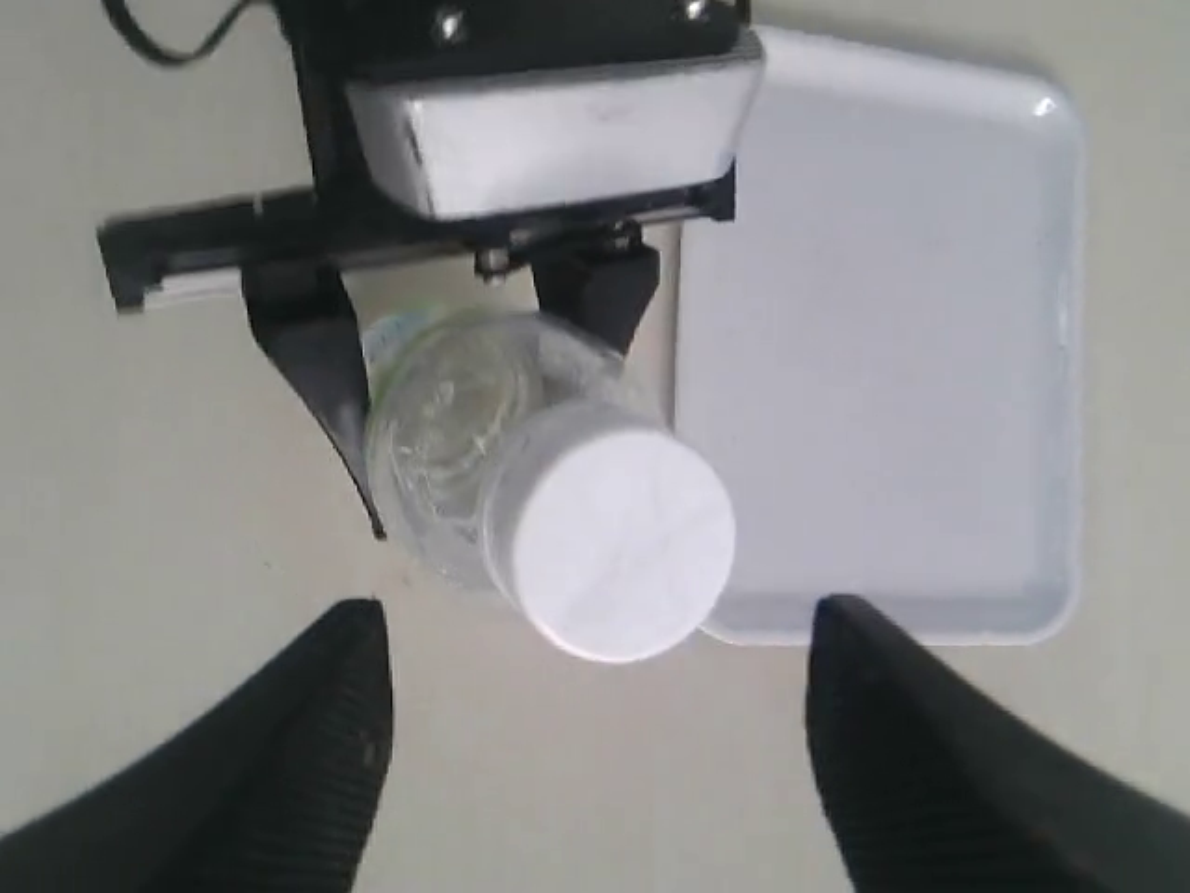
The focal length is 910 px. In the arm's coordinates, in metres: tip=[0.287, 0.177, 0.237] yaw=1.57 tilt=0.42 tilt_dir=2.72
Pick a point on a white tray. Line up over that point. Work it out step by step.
White tray: at (878, 326)
Spot straight below the gripper: (565, 619)
Error right in the image ≈ 0.184 m
Error up in the image ≈ 0.081 m
Image right, in the arm's axes = (cos(yaw), sin(yaw)) = (cos(1.57), sin(1.57)) = (0.001, 1.000)
Image up, in the arm's axes = (-sin(yaw), cos(yaw)) = (-1.000, 0.001)
Move = error right × image right + error up × image up = 0.184 × (0.001, 1.000) + 0.081 × (-1.000, 0.001) = (-0.081, 0.184) m
Target = tip + move = (0.287, 0.177) + (-0.081, 0.184) = (0.206, 0.361) m
Distance to move = √((-0.081)² + 0.184²) = 0.201 m
Lined up already (within 0.02 m)? 0.201 ≥ 0.02, so no
